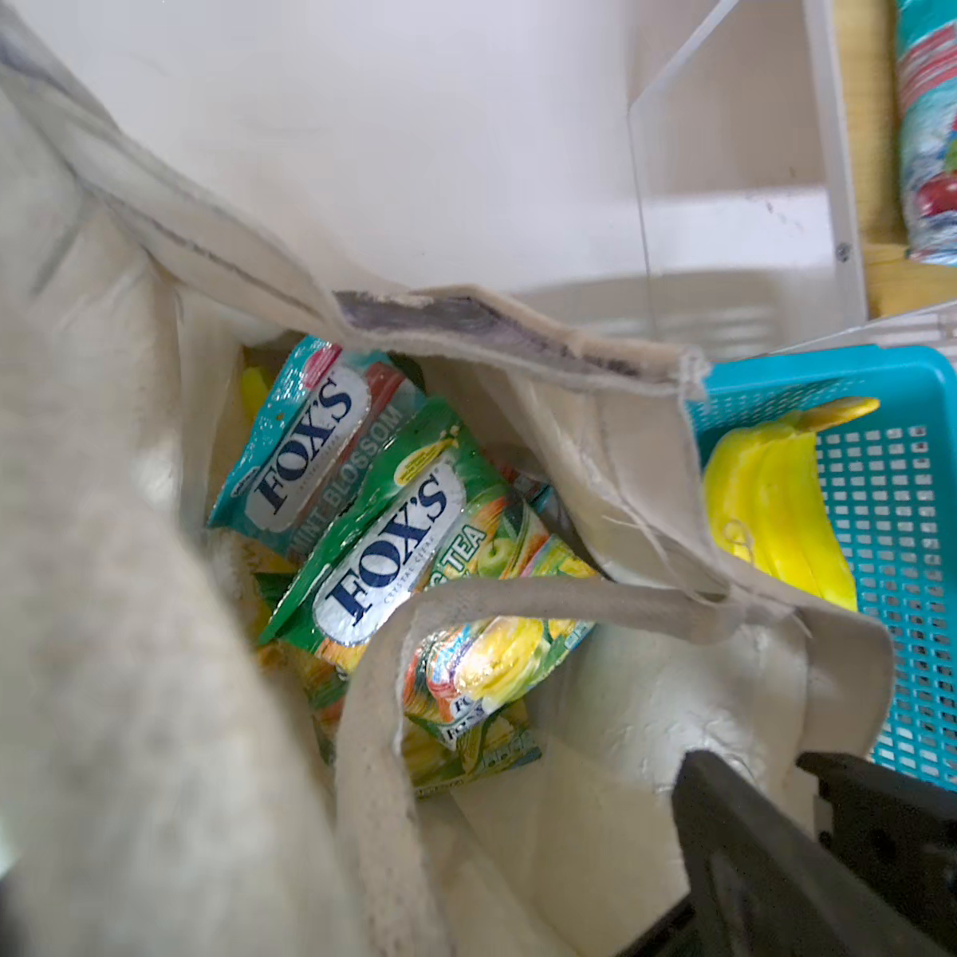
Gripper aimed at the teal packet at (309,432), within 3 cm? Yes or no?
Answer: no
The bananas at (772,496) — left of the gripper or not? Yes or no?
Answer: no
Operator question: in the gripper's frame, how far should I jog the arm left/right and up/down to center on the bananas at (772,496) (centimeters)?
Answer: 25.8 cm to the right, then 10.3 cm down
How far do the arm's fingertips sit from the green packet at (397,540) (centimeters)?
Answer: about 14.6 cm
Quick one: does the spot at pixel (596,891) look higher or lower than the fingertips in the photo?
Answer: lower
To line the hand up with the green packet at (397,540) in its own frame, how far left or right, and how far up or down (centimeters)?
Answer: 1.4 cm to the left, then 4.2 cm down
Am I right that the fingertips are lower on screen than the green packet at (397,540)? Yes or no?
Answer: yes
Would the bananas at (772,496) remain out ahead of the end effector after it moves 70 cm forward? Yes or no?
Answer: no
